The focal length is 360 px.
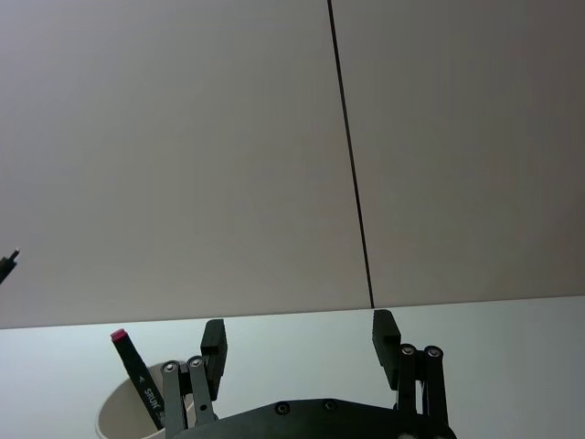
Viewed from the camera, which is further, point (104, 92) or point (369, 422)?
point (104, 92)

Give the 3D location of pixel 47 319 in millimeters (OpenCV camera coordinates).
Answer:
(-476, 196, 699)

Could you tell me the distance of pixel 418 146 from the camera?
45.3 cm

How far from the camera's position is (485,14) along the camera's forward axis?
0.38 metres

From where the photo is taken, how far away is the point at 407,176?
0.47m

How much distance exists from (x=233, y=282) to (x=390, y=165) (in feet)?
1.00

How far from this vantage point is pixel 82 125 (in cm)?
52.1

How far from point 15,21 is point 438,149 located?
1.904 ft

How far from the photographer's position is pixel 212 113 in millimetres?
481

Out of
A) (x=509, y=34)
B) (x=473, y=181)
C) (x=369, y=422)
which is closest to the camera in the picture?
(x=369, y=422)

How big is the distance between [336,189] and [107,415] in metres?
0.36

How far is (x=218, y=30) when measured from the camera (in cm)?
43.9

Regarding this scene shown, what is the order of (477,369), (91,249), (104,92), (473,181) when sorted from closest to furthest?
(477,369), (473,181), (104,92), (91,249)

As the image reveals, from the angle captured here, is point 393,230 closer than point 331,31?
No

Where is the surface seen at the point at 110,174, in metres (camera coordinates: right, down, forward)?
(-0.274, -0.070, 0.545)

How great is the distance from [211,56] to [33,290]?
0.56 meters

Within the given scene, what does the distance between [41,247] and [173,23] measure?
1.485 ft

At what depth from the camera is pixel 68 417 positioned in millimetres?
463

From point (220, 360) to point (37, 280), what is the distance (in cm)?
66.8

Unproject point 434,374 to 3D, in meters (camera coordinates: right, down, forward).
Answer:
(0.058, 0.062, 0.144)

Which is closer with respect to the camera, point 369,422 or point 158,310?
point 369,422

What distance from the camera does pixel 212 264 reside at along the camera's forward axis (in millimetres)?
580

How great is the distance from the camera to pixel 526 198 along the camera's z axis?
0.45 m
